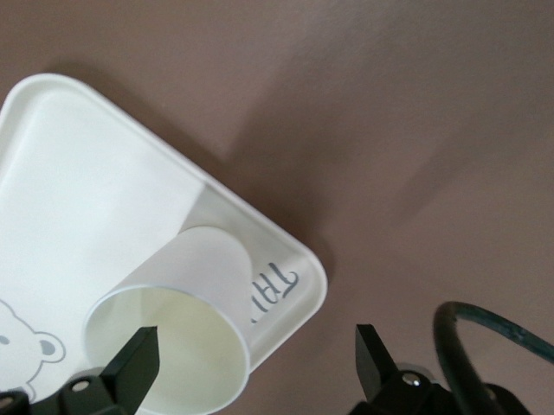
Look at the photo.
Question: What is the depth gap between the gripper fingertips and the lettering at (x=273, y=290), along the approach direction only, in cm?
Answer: It's 6.4 cm.

